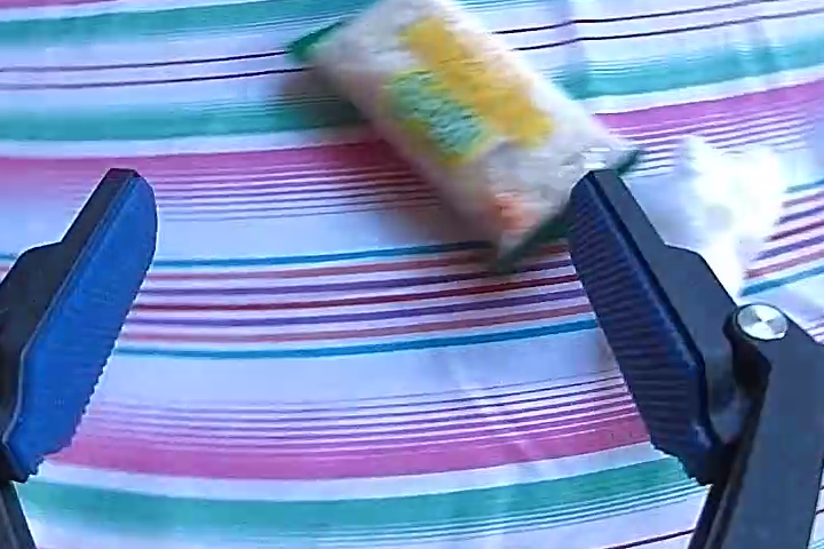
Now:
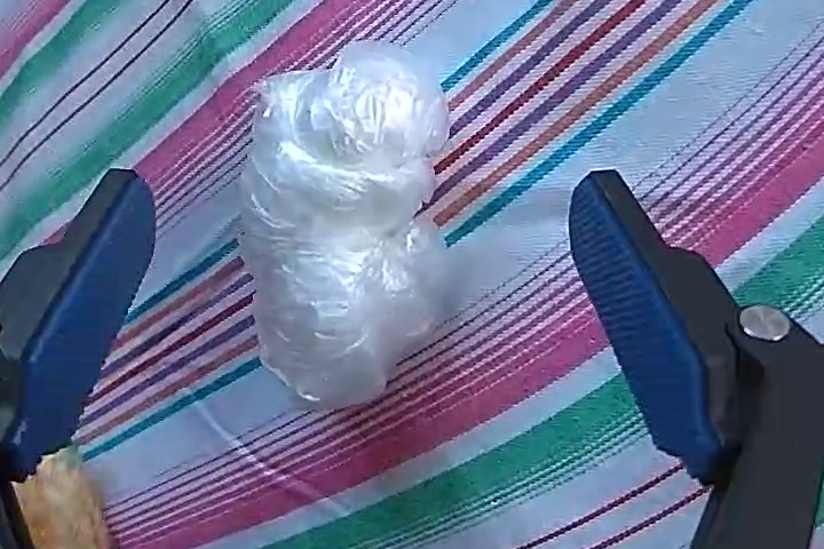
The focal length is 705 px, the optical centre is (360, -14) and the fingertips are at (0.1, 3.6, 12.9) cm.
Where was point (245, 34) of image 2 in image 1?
[619, 91]
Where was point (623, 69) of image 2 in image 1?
out of view
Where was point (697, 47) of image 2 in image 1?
out of view
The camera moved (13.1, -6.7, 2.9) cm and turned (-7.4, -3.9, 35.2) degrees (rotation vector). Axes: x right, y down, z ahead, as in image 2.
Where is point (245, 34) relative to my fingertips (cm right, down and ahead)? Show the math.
In image 1: (619, 91)
Lens distortion: small
With the camera's turn undone = (619, 91) rotated by (7.4, 3.9, -35.2) degrees = (660, -182)
Disparity in x = 660 - 245 = 415 px
Pixels from centre = 660 - 360 = 300 px
Depth = (focal length · move right - pixels from centre · move ahead) / disparity = (705 · 13.1 - 300 · 2.9) / 415 = (9235.5 - 870) / 415 = 8365.5 / 415 = 20.2 cm
Right of the camera = (x - centre x) · depth / focal length = (245 - 360) · 20.2 / 705 = -3.3 cm
Down from the camera = (y - centre y) · depth / focal length = (34 - (-14)) · 20.2 / 705 = 1.4 cm
From the fingertips = (right, down, depth) - fingertips = (-3.3, 1.4, 20.2) - (0.1, 3.6, 12.9) = (-3.4, -2.2, 7.3) cm
Between the fingers? no
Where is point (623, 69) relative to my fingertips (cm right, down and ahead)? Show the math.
In image 1: out of view, so can't triangulate
Depth by eye ≈ 14.2 cm
Right of the camera ≈ 5.6 cm
Down from the camera ≈ 1.8 cm
From the fingertips = (right, down, depth) - fingertips = (5.6, 1.8, 14.2) - (0.1, 3.6, 12.9) = (5.5, -1.8, 1.3) cm
Between the fingers? no
